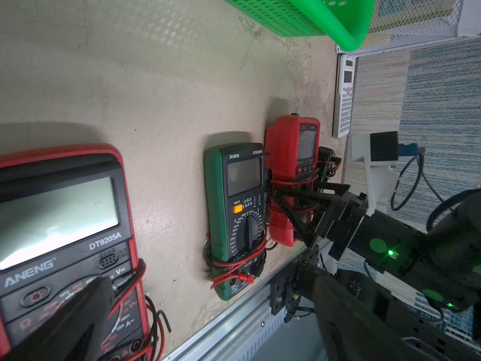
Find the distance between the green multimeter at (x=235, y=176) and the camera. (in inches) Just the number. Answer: 9.2
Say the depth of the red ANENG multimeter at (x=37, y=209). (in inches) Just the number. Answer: 4.5
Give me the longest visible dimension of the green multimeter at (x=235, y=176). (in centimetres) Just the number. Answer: 12.7
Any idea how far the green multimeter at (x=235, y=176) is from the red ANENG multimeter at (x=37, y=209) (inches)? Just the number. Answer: 6.6
